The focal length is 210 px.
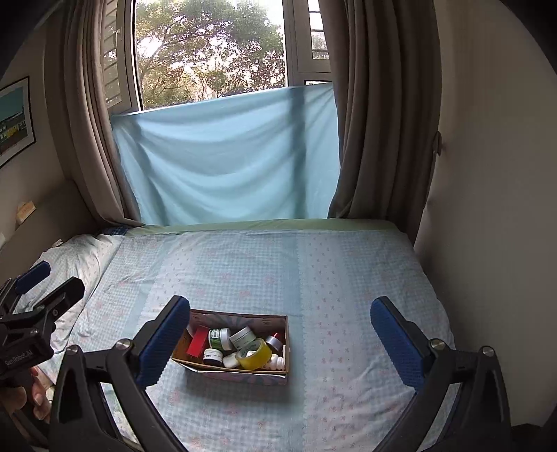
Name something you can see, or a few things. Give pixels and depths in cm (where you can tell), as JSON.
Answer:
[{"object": "wall", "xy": [494, 209]}, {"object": "silver tape roll", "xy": [274, 342], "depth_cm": 54.5}]

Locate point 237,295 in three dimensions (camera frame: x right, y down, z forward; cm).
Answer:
(-14.5, 20.2, 72.7)

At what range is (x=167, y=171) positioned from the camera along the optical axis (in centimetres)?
110.5

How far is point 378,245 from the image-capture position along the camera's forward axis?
85.2cm

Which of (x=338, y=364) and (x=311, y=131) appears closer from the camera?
(x=338, y=364)

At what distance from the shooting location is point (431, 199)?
0.839m

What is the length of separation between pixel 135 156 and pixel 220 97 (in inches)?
25.51

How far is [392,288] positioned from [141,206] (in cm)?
155.7

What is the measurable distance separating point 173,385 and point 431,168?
4.252 feet

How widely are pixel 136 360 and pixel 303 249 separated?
833mm

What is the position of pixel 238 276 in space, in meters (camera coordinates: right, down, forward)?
(-0.151, 0.146, 0.792)

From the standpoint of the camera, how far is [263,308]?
681 millimetres

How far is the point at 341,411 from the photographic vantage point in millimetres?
401

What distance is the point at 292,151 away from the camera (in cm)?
103.1

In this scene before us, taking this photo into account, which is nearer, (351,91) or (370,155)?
(351,91)

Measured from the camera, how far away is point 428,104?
0.603m

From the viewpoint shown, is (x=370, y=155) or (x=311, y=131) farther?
(x=311, y=131)

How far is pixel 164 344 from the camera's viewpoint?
0.267 feet
